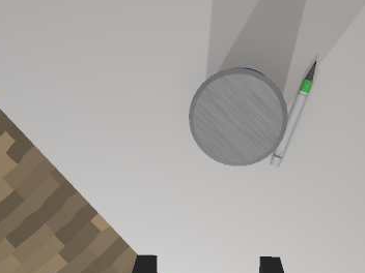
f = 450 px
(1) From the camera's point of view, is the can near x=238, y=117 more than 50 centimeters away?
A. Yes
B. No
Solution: B
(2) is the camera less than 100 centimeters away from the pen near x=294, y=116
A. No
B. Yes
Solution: B
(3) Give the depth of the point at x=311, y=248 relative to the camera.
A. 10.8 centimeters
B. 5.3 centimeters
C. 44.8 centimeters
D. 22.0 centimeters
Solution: C
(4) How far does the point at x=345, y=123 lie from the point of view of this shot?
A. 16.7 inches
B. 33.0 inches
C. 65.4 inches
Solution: A
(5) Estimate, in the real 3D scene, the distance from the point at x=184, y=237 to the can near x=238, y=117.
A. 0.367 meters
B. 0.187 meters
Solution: B
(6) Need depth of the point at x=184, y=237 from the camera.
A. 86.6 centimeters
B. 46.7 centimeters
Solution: B
